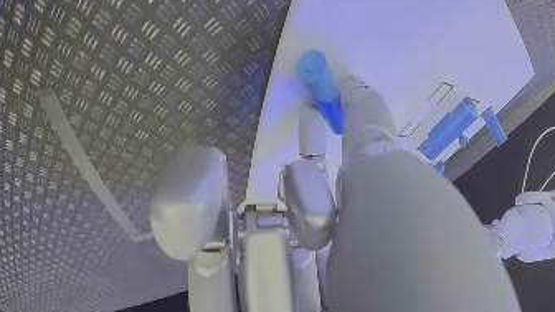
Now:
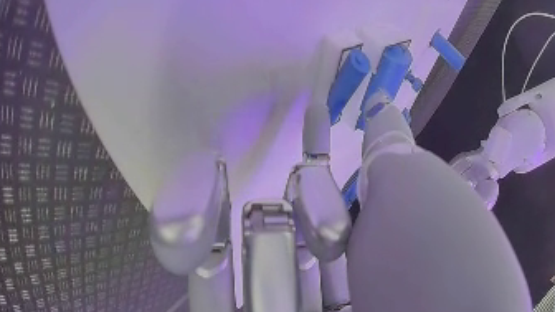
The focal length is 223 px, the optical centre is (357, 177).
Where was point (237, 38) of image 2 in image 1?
[401, 30]
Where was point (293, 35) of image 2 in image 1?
[423, 52]
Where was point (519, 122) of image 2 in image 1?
[532, 214]
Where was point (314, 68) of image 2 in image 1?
[418, 84]
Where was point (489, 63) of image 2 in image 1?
[514, 157]
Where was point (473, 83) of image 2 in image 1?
[495, 169]
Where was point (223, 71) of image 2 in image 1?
[382, 45]
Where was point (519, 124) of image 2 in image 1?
[531, 215]
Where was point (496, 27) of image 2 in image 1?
[529, 127]
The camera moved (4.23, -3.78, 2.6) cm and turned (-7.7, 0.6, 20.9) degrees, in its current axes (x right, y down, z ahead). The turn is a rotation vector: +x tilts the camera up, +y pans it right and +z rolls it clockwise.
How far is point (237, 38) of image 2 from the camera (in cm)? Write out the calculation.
Match in image 1: (401, 30)
Lens distortion: too large to triangulate
Depth ≈ 7.3 cm
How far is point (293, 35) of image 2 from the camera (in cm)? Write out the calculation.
Match in image 1: (423, 52)
Lens distortion: too large to triangulate
Depth ≈ 9.4 cm
